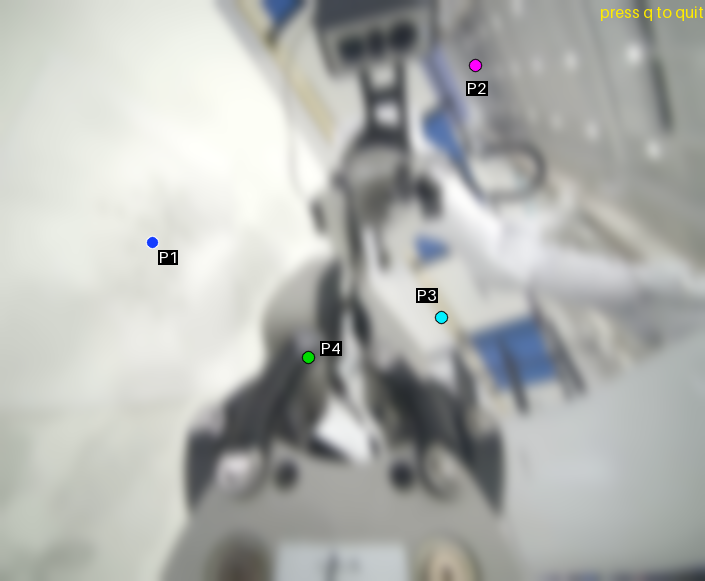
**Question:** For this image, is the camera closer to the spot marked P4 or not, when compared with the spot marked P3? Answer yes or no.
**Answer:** Yes

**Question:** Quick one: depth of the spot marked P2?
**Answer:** 5.23 metres, roughly.

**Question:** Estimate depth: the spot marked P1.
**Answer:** About 0.24 metres.

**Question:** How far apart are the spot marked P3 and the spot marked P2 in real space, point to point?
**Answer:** It's about 5.20 metres.

